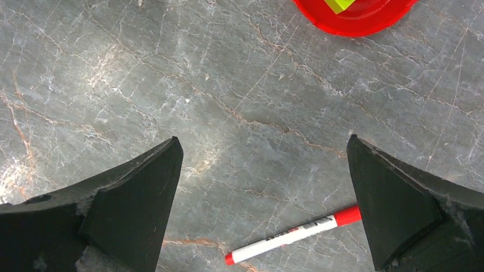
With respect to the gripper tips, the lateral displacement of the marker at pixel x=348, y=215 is 7 cm right.
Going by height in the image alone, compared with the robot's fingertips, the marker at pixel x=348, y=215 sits lower.
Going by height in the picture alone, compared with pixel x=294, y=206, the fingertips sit higher.
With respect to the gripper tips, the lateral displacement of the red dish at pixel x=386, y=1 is 8 cm right.
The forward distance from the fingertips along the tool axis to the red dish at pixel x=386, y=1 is 10 cm.
